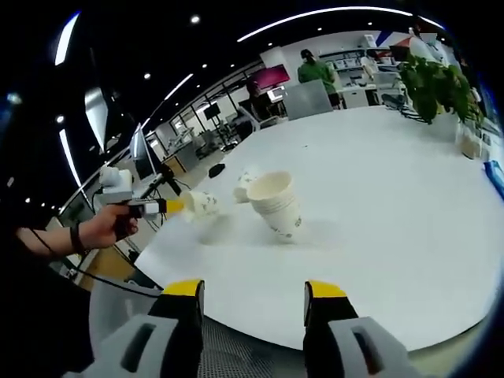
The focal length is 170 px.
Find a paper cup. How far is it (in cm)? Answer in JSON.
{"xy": [201, 205], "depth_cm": 34.7}
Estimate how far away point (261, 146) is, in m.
0.819
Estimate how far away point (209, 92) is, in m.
4.299
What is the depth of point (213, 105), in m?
3.636
